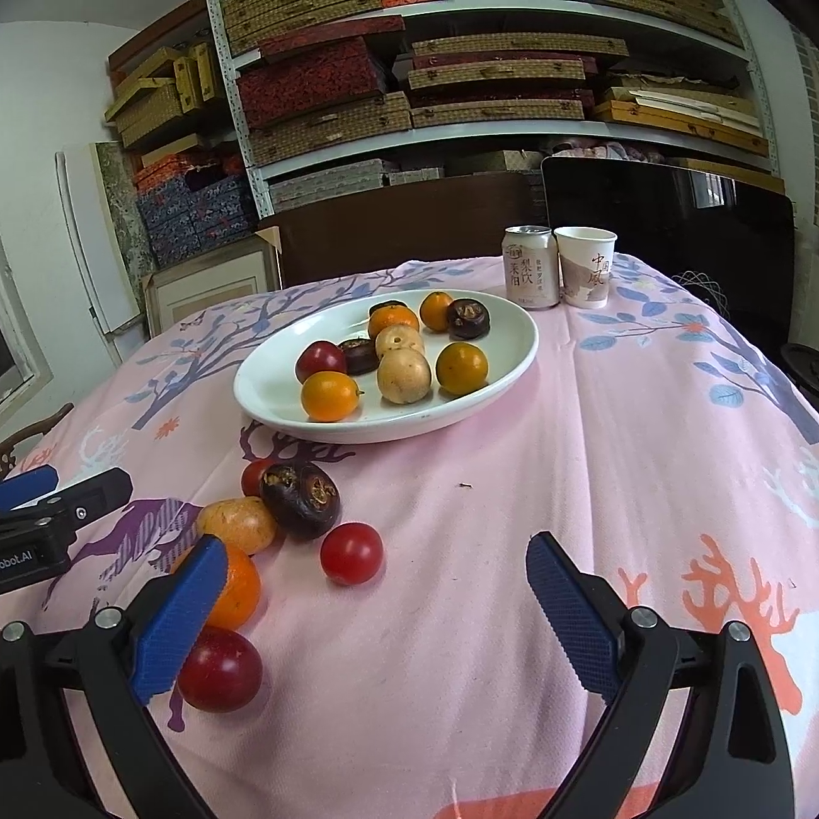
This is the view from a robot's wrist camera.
With zero at the image's left edge, would a horizontal ruler reading at the dark red fruit at x=220, y=670 exceed one at the dark panel at x=673, y=221?
(A) yes
(B) no
B
A speaker who always confuses left and right asks for 'the left one' of the yellow-orange fruit at x=238, y=525 and the drink can at x=531, y=268 in this picture. Which do they actually want, the drink can at x=531, y=268 or the yellow-orange fruit at x=238, y=525?
(A) the drink can
(B) the yellow-orange fruit
A
Scanning the image column by column from left to right, which do you reach first, the dark red fruit at x=220, y=670 or the paper cup at x=586, y=265?
(A) the paper cup
(B) the dark red fruit
B
Seen from the camera, which direction should I sweep my arm to get from the drink can at x=531, y=268 over to the yellow-orange fruit at x=238, y=525: left or right?
(A) left
(B) right
A
If the drink can at x=531, y=268 were picked up and set down right beside the yellow-orange fruit at x=238, y=525, would it have moved mostly away from the camera or toward the camera?
(A) away from the camera
(B) toward the camera
B
If the goal is to get the paper cup at x=586, y=265 farther from the photo's vertical midline, should I tap its right or left side?
(A) right
(B) left
B
